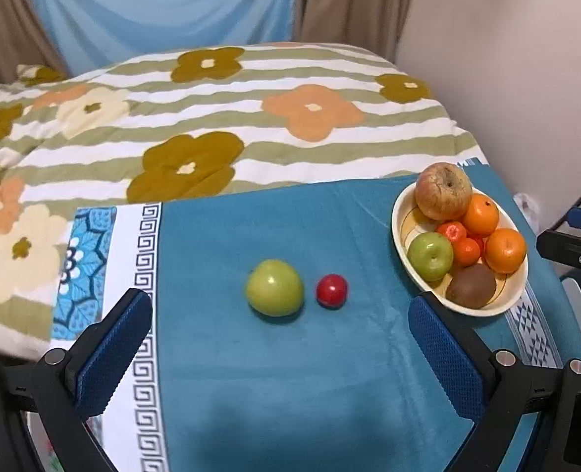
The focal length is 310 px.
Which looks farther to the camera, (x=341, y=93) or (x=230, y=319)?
(x=341, y=93)

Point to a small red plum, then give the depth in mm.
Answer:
(332, 290), 288 mm

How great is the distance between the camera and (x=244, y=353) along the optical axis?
268 mm

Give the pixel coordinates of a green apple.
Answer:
(275, 287)

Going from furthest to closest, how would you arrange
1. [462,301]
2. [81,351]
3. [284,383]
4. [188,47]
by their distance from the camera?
[188,47]
[462,301]
[284,383]
[81,351]

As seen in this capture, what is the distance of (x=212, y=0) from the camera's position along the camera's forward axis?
106.5 cm

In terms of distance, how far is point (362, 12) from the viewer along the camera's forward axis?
3.795 ft

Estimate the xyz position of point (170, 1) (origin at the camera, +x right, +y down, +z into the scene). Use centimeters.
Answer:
(-54.8, -105.2, 100.0)

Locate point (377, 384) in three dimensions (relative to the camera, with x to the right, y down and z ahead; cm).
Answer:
(8.2, 14.2, 25.6)

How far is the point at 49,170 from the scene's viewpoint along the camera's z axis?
0.632 m

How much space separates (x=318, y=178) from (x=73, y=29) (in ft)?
4.545

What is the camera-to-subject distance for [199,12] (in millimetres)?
1093

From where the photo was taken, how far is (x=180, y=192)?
61.6cm

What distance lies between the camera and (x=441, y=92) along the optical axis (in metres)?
1.057

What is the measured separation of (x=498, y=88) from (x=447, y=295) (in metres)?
0.905

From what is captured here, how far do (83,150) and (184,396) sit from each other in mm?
744

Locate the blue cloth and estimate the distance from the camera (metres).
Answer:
(284, 396), 0.247 metres

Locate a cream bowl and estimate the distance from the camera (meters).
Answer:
(400,218), 0.348 meters

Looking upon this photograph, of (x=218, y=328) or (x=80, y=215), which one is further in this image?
(x=80, y=215)

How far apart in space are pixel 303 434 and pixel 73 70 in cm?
170.6

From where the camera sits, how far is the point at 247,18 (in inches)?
46.68
